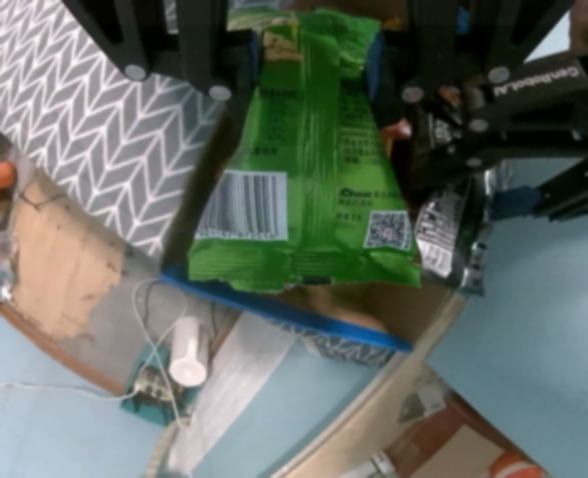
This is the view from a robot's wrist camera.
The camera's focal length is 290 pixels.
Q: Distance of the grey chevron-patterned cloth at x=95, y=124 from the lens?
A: Roughly 21.2 cm.
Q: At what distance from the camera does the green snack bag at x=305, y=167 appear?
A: Depth: 7.6 cm.
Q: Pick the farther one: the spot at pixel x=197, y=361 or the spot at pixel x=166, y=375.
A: The farther one is the spot at pixel x=166, y=375.
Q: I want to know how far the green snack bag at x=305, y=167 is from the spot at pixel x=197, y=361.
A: About 87.5 cm apart.
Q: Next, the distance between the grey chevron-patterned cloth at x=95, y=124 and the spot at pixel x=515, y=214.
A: roughly 35.0 cm
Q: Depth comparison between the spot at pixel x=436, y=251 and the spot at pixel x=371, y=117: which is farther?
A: The more distant is the spot at pixel x=436, y=251.
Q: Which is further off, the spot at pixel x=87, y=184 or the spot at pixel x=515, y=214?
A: The spot at pixel x=87, y=184 sits farther back.
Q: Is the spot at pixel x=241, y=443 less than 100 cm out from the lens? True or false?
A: true
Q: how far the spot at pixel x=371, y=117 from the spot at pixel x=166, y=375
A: Just about 114.7 cm.
